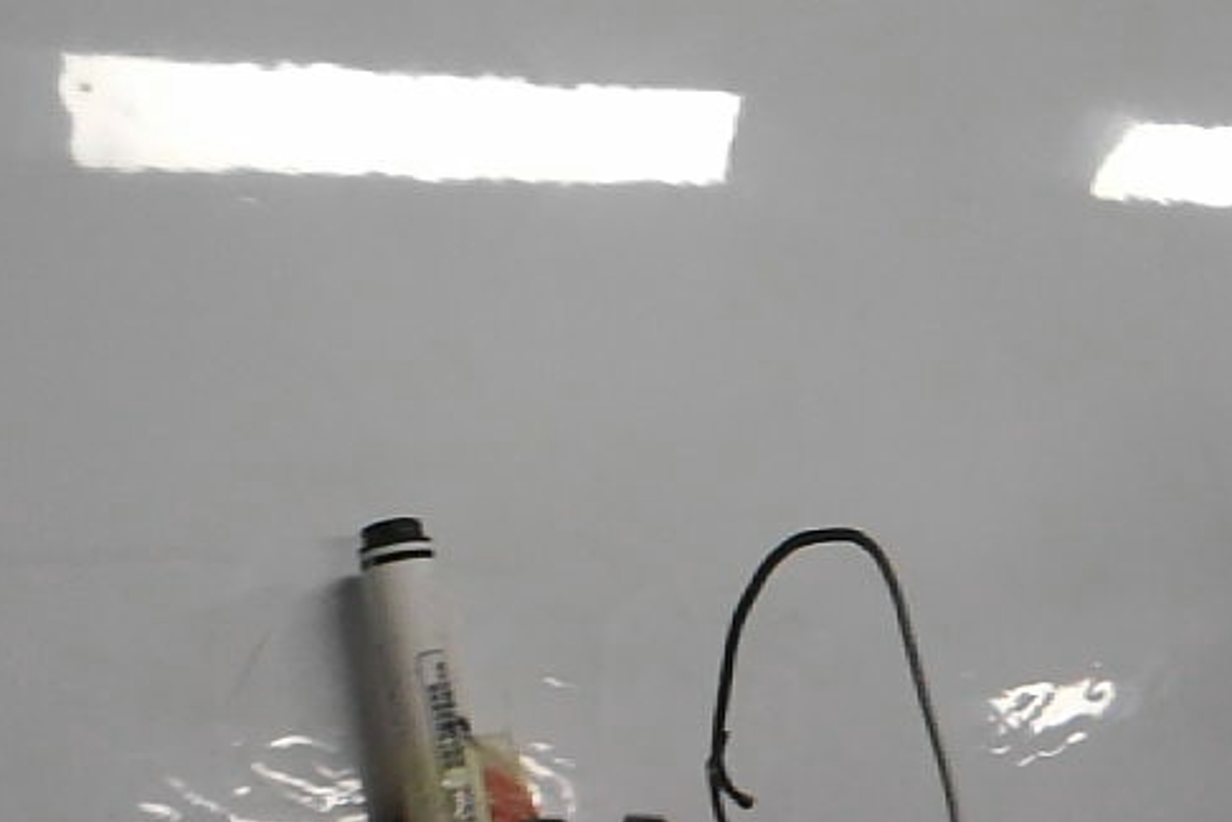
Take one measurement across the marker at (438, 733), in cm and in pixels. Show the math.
Actual span ≈ 1.6 cm
Edges: (387, 744), (467, 728)
Span in the image = √((467 − 387)² + (744 − 728)²) = 82 px
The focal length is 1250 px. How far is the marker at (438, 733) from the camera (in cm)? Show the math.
Depth = focal length × actual span ÷ span in the image = 1250 × 1.6 ÷ 82 = 24.4 cm
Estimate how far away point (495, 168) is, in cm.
29.5
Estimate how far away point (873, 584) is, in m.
0.32
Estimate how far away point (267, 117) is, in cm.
27.6
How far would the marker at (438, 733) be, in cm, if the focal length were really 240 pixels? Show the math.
Depth = focal length × actual span ÷ span in the image = 240 × 1.6 ÷ 82 = 4.7 cm
